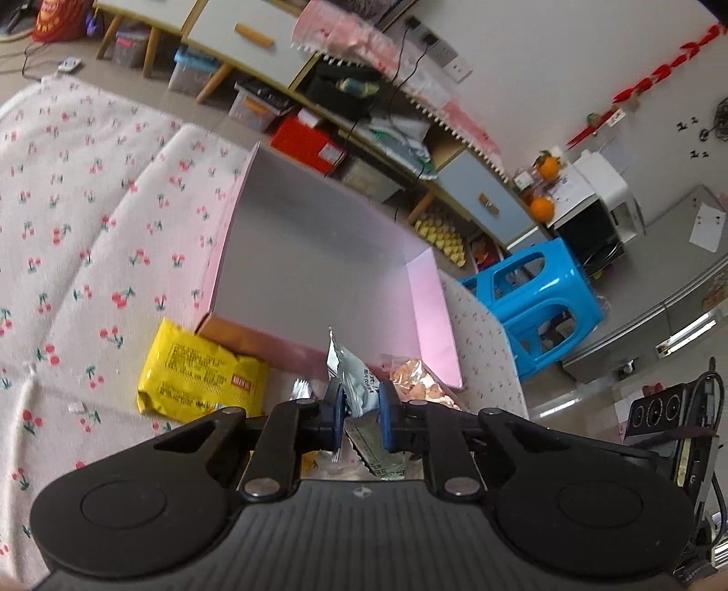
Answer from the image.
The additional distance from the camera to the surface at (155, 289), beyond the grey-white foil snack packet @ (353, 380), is 7 centimeters.
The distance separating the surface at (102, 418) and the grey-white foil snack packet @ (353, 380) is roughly 15 centimeters.
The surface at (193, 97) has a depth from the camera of 83 centimeters.
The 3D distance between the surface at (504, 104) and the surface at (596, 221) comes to 61 centimeters.
